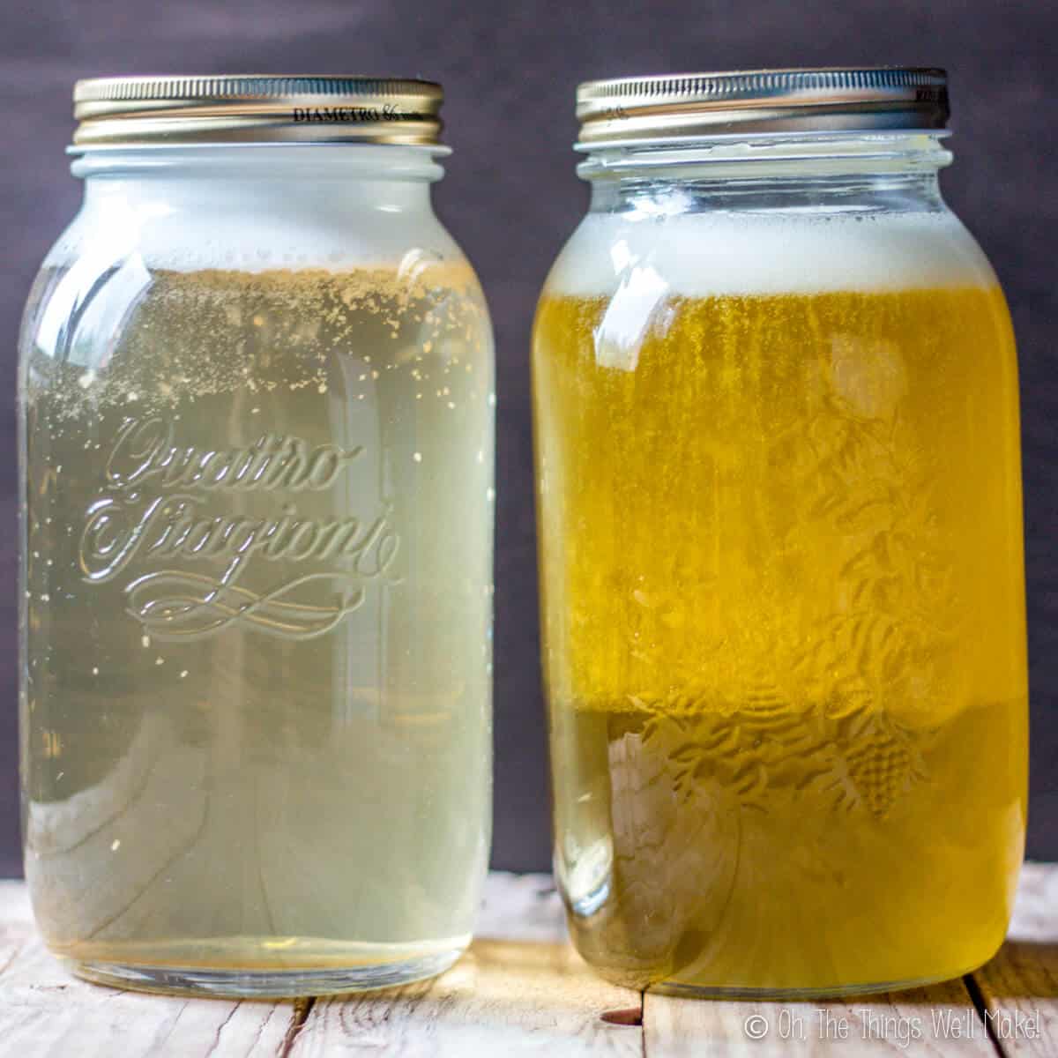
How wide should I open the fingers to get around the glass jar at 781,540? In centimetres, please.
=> 11.2
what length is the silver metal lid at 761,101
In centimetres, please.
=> 8.7
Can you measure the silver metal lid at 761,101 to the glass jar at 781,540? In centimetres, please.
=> 10.3
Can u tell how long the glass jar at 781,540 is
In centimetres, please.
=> 21.8
